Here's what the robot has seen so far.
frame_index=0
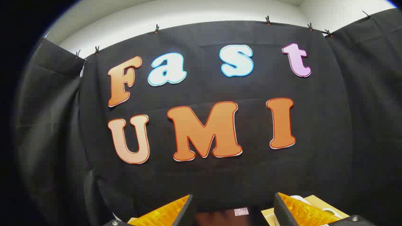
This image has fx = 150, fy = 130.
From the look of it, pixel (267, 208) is 25.0 in from the camera.
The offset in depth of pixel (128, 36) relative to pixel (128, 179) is 6.7 in.
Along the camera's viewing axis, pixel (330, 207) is 15.9 in out.
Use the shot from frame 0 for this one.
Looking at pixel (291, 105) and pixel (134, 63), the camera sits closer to pixel (291, 105).
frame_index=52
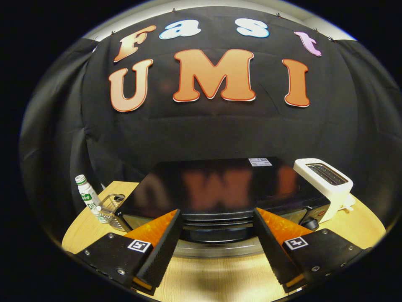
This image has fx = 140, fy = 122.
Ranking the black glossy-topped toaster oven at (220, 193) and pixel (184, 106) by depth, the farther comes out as pixel (184, 106).
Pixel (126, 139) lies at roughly 25.4 in from the camera.
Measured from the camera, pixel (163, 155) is 25.0 in away.
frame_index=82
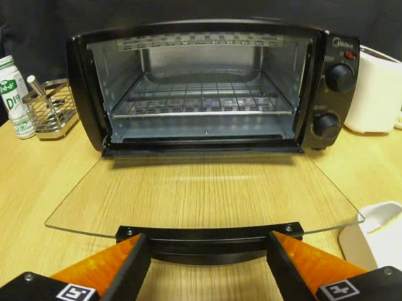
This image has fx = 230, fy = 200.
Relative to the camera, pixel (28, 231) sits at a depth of 7.7 in.
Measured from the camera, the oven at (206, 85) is 15.6 in away.
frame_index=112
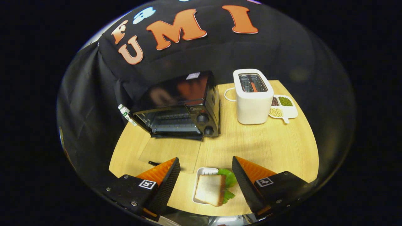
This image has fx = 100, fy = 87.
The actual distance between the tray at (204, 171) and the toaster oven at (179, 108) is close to 9.0 in.
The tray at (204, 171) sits 10.9 in from the camera.
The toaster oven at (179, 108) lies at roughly 10.6 in from the camera.
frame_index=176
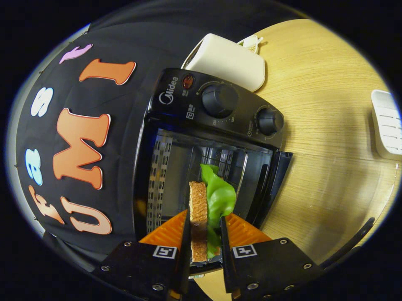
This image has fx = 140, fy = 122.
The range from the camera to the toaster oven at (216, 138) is 5.1 in.
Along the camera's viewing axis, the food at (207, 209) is 4.7 in out.
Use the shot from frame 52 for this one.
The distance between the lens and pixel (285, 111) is 20.1 in.
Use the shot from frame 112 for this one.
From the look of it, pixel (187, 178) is 11.5 in from the camera.
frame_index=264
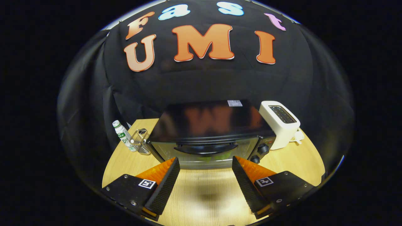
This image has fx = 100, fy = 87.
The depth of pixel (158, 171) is 3.8 in.
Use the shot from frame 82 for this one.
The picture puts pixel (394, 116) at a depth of 12.0 in.
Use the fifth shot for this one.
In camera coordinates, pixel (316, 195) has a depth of 4.8 in.
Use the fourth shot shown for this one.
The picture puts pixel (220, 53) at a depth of 19.5 in.
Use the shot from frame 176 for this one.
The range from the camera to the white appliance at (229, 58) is 7.1 in.
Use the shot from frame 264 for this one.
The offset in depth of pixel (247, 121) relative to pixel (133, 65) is -9.4 in.
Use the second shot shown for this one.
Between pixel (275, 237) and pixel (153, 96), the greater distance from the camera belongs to pixel (153, 96).
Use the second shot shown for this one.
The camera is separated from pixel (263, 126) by 21.2 in.
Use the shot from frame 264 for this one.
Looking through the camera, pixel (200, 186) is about 10.4 in away.
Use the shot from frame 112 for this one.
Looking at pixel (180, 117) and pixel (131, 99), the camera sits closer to pixel (180, 117).
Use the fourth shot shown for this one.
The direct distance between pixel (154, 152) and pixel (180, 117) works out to 8.8 in.
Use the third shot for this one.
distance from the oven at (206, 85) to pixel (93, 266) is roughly 14.5 in
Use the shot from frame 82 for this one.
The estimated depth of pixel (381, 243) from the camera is 6.2 in.
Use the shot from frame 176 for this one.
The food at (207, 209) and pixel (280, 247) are 3.2 in apart.
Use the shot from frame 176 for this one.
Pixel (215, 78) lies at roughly 4.6 in from the camera.
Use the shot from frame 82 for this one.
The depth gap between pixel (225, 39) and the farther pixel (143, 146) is 2.9 in.
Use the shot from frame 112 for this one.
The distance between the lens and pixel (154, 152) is 15.7 in.
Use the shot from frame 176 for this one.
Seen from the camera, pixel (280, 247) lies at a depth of 2.0 in.
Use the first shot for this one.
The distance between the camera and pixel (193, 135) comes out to 29.0 in.
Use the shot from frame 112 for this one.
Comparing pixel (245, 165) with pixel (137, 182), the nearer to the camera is pixel (137, 182).
